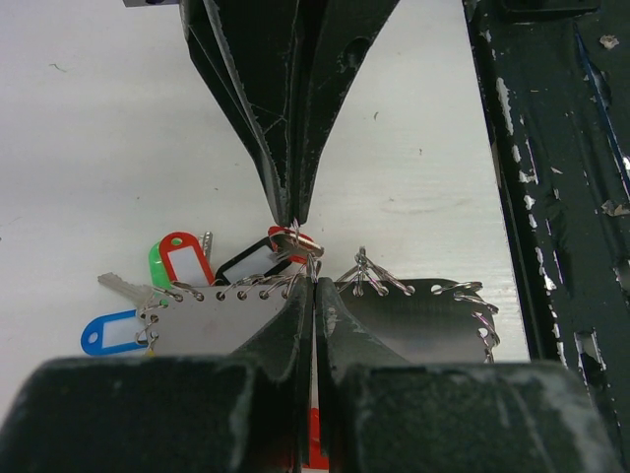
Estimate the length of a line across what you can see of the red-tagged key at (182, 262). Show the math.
True size ≈ 2.1 cm
Edges: (166, 270), (203, 253)
Apparent size = √((203 − 166)² + (270 − 253)²) = 41 px
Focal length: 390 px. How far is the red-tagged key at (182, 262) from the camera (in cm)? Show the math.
Depth = focal length × true size ÷ apparent size = 390 × 2.1 ÷ 41 = 20.0 cm
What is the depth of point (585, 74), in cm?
25.5
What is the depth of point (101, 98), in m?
0.273
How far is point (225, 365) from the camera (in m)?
0.033
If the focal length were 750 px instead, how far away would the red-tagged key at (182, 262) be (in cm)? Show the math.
Depth = focal length × true size ÷ apparent size = 750 × 2.1 ÷ 41 = 38.4 cm
